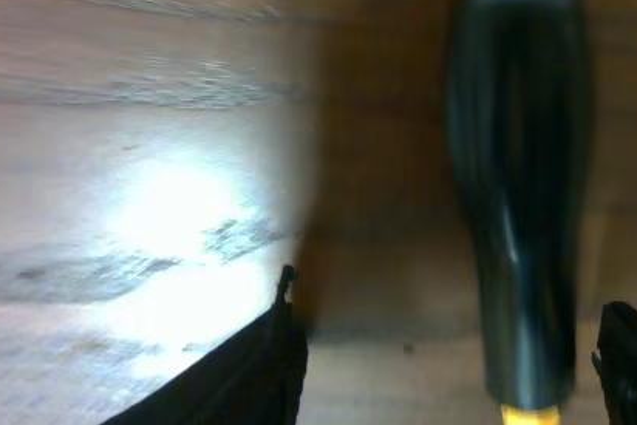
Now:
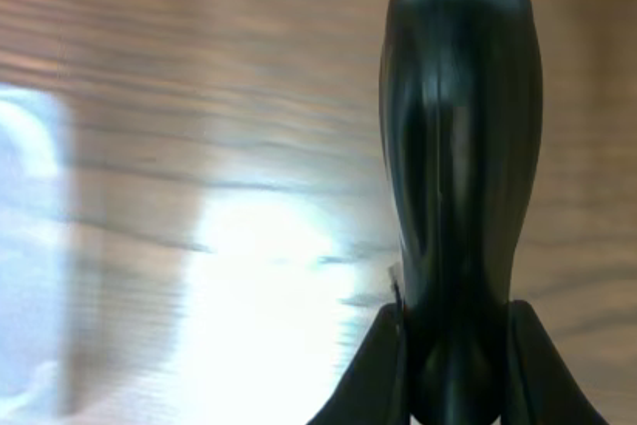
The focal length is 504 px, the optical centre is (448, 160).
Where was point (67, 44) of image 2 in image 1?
out of view
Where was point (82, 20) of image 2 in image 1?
out of view
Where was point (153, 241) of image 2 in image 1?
out of view
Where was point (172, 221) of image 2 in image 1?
out of view
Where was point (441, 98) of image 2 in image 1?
moved
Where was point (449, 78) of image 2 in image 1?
moved
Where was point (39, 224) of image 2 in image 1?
out of view
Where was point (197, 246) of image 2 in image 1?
out of view
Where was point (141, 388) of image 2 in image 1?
out of view
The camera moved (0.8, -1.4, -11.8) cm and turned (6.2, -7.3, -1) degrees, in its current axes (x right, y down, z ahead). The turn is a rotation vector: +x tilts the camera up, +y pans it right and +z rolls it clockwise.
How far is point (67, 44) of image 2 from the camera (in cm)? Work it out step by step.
Match in image 1: out of view, so can't triangulate
Depth ≈ 19.8 cm
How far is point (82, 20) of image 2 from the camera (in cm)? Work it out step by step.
Match in image 1: out of view, so can't triangulate
Depth ≈ 19.6 cm
